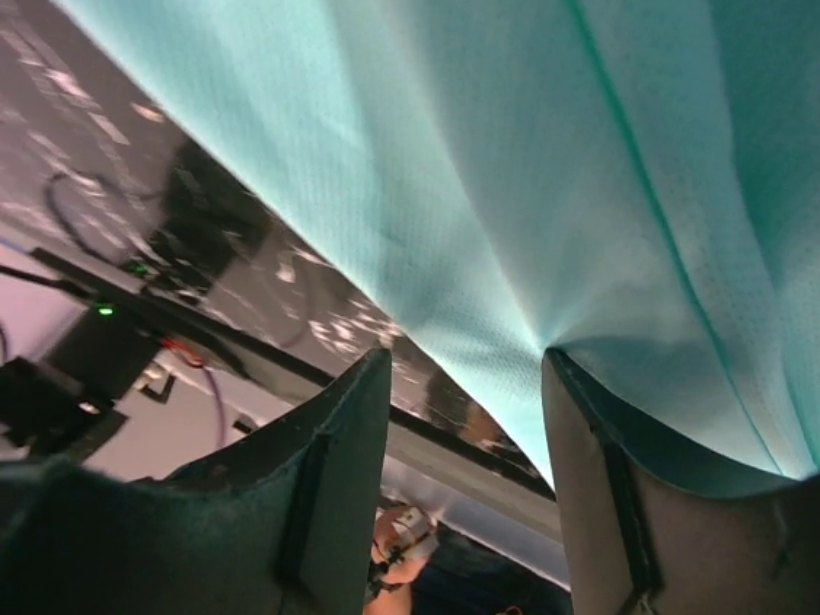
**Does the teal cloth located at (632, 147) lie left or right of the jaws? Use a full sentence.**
To bring the tool in line with the teal cloth, nudge it right.

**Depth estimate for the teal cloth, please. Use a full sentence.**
From the viewpoint of this photo, the teal cloth is 86 mm away.

